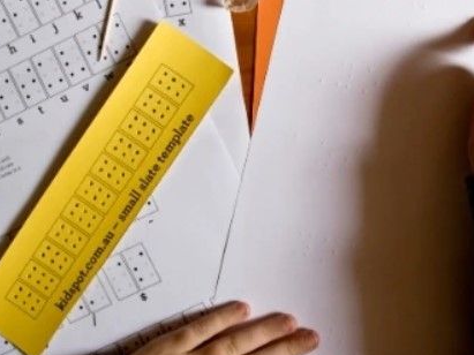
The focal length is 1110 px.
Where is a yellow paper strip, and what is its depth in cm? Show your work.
Location: (100, 189)
Edge pixels: (1, 332), (197, 44)
Apparent size = √((197 − 1)² + (332 − 44)²) = 348 px
Real size ≈ 20.1 cm
Distance = focal length × real size / apparent size = 1110 × 20.1 / 348 = 64.1 cm
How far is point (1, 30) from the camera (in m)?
0.641
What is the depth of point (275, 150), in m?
0.638
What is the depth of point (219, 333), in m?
0.643
